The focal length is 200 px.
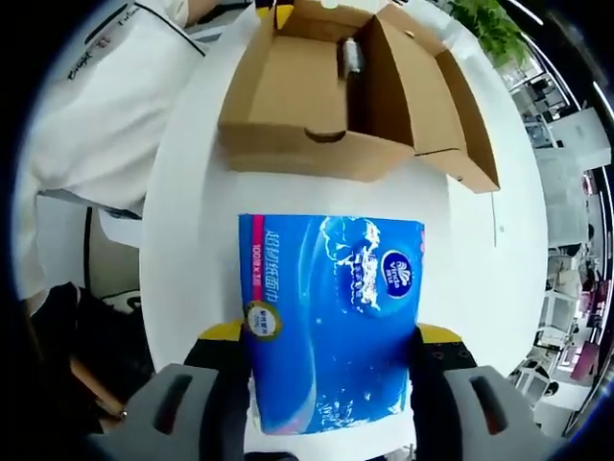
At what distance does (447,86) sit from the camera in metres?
0.227

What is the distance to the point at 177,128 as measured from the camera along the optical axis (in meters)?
0.181

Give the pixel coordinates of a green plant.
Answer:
(488, 24)

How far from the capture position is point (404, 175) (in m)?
0.249

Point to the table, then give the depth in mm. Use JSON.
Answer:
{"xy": [192, 221], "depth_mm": 183}

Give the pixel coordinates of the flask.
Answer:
(351, 58)

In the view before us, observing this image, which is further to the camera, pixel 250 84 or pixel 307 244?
pixel 250 84

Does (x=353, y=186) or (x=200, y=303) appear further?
(x=353, y=186)

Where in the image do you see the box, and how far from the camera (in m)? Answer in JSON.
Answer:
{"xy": [326, 106], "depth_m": 0.228}

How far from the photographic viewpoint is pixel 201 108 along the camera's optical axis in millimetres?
190

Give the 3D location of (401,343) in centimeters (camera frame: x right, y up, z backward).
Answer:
(3.5, -4.9, -7.6)

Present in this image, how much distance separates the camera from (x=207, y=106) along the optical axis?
192 millimetres

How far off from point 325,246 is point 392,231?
26 mm

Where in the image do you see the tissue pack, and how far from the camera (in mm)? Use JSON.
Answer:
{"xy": [330, 327], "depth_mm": 69}

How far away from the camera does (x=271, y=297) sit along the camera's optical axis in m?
0.069

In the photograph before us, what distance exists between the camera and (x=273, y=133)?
0.131 meters

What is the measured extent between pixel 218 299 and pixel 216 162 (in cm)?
14.9

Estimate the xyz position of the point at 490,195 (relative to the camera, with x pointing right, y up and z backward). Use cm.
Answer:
(34.5, 8.0, -30.8)

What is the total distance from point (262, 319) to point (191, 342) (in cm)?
18.9

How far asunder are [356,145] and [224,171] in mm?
144

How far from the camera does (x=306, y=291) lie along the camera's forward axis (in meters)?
0.069

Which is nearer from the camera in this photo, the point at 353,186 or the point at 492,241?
the point at 353,186
